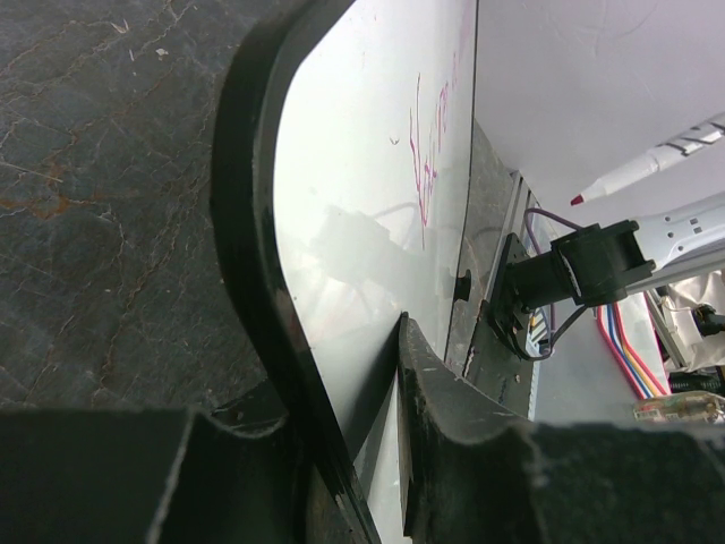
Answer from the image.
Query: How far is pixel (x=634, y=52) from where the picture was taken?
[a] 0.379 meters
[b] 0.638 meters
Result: [b]
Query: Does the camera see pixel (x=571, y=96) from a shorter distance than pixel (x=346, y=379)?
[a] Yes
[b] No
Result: [b]
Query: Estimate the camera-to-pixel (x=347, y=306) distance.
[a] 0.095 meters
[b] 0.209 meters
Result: [a]
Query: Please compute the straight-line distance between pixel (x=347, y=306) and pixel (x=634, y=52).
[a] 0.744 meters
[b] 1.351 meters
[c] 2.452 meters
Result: [a]
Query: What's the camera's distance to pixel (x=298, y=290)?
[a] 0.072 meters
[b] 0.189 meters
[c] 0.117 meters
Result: [a]
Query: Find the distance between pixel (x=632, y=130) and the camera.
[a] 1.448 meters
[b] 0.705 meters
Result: [b]
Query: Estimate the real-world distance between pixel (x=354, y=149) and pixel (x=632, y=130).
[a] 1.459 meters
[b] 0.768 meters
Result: [b]
